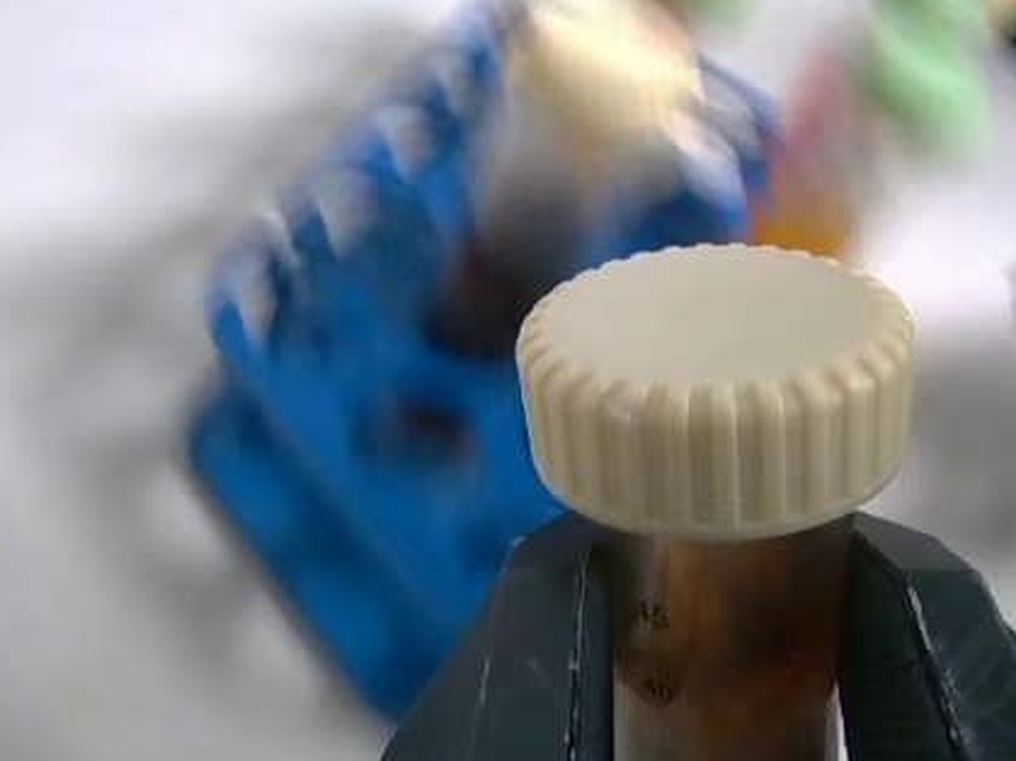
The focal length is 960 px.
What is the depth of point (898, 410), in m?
0.075
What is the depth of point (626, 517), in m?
0.073
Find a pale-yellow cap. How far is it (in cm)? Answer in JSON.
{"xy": [718, 388], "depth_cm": 7.0}
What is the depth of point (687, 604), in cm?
8.2
